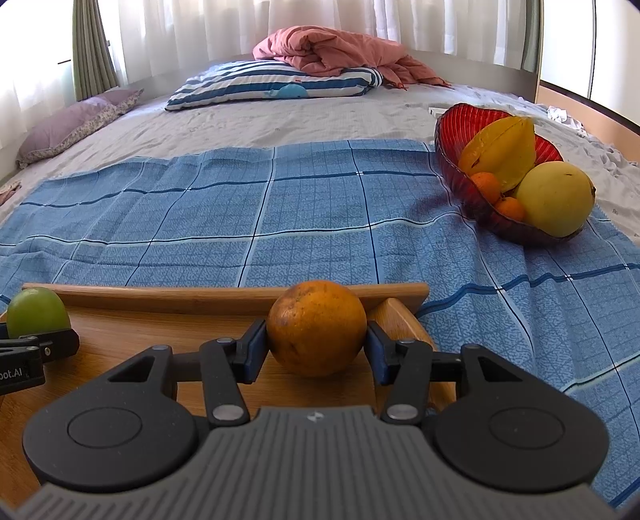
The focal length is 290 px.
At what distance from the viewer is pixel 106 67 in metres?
1.008

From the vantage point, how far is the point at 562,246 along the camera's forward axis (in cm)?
24.6

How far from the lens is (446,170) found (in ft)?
0.951

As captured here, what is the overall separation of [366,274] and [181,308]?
0.461ft

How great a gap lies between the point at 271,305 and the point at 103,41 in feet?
5.558

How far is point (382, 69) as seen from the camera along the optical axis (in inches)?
36.26

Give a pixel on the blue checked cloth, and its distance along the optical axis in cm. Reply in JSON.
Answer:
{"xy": [280, 208], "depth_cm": 30.5}

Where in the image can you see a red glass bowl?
(452,160)

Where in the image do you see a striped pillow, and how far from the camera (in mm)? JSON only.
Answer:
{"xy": [272, 86], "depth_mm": 784}

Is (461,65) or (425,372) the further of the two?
(461,65)

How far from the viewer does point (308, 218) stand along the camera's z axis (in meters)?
0.290

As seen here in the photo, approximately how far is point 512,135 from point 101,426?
0.385 metres

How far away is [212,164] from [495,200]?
35.8 centimetres

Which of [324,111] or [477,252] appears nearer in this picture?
[477,252]

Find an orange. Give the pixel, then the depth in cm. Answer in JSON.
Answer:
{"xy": [316, 326], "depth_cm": 11.9}

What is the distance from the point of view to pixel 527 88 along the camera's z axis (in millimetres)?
1113

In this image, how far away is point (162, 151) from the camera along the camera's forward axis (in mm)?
524

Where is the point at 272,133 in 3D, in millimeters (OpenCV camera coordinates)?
(-82, -226, 520)

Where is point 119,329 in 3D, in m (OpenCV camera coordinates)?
(-0.147, 0.056, 0.183)

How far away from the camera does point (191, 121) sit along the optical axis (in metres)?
0.697

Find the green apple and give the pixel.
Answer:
[36, 310]

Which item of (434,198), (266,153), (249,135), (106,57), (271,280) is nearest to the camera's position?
(271,280)
